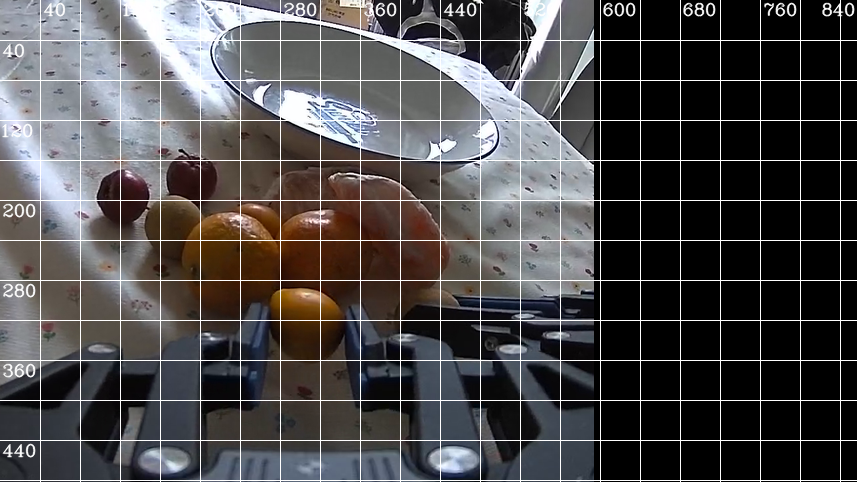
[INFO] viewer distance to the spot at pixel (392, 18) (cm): 118.4
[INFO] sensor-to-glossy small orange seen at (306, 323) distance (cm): 13.8
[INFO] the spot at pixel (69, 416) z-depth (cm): 6.8
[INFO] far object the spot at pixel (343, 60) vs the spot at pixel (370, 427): spot at pixel (343, 60)
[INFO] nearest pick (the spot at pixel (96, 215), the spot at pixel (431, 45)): spot at pixel (96, 215)
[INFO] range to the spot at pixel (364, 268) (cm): 20.3
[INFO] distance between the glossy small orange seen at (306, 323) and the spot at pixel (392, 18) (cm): 123.3
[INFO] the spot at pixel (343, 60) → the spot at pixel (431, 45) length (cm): 92.3
